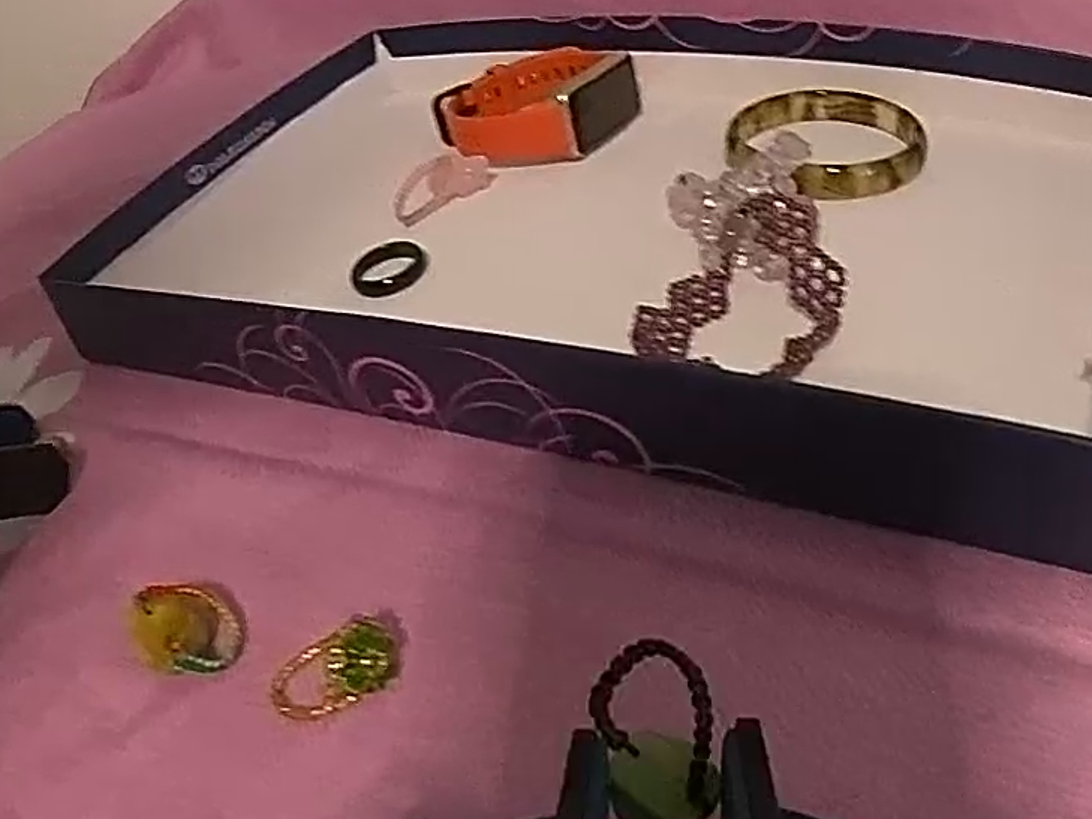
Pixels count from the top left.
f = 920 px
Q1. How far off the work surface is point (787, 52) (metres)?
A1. ~0.019 meters

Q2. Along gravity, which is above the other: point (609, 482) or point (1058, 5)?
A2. point (1058, 5)

